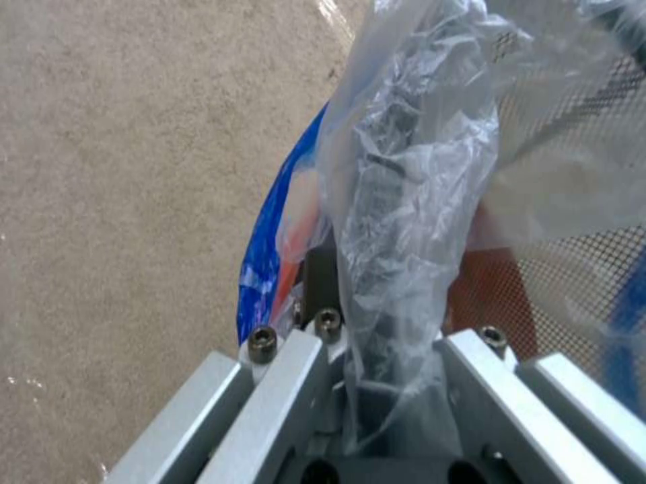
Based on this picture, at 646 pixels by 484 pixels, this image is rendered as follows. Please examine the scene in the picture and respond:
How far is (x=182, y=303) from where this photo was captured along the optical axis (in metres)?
0.41

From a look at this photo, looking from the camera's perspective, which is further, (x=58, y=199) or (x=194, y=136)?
(x=194, y=136)

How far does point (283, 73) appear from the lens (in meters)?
0.57

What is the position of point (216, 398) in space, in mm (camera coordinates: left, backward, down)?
(24, -74, 27)

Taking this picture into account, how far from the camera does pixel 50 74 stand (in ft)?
1.45

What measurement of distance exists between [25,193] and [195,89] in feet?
0.78

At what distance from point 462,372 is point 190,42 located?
58.2 cm

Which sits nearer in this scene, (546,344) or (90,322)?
(546,344)

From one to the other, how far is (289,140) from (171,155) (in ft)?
0.58

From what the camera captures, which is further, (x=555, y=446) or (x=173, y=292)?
(x=173, y=292)

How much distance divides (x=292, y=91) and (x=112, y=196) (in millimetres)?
305

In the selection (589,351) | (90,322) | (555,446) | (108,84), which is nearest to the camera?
(555,446)

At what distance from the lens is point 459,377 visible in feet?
0.27

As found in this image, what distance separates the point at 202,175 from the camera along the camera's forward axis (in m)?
0.47

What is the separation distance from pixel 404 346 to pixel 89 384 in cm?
39.4

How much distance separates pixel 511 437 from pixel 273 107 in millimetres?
529

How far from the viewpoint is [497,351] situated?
9.3cm

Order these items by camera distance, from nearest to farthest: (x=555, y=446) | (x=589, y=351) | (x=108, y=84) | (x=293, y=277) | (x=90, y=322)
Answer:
1. (x=555, y=446)
2. (x=293, y=277)
3. (x=589, y=351)
4. (x=90, y=322)
5. (x=108, y=84)

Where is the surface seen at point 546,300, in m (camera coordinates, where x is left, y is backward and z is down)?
(-0.138, -0.203, 0.028)

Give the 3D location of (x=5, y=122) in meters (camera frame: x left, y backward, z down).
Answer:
(0.393, -0.403, -0.109)

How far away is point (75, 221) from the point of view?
39.4 centimetres

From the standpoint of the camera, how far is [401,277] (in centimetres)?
9.4

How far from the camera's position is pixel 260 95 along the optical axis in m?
0.54
